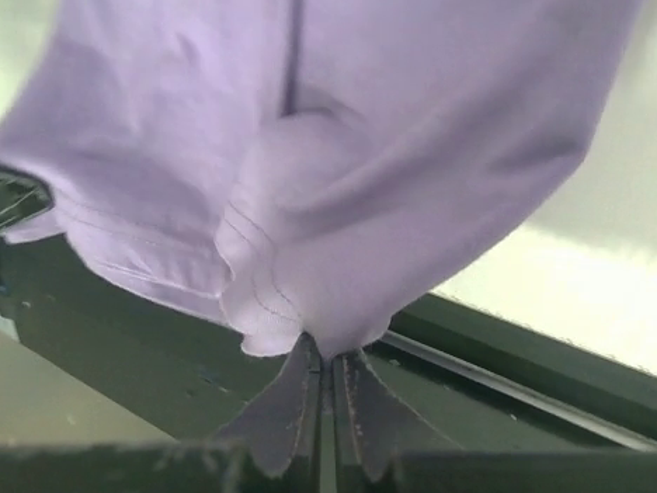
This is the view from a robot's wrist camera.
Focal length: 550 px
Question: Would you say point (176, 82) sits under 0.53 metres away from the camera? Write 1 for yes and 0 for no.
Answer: 1

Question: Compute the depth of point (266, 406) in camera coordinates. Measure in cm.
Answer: 9.1 centimetres

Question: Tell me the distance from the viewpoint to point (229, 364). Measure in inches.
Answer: 11.6 inches

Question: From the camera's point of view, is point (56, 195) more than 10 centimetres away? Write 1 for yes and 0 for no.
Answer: 1

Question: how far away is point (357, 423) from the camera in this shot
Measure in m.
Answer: 0.082 metres

